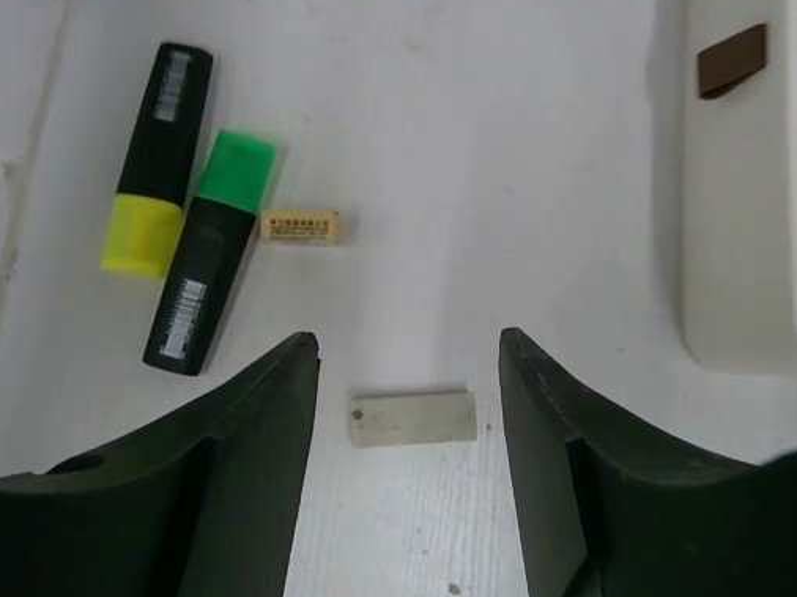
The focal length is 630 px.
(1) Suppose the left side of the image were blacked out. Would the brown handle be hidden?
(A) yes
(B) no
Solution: (B)
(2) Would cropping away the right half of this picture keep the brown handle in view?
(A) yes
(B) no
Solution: (B)
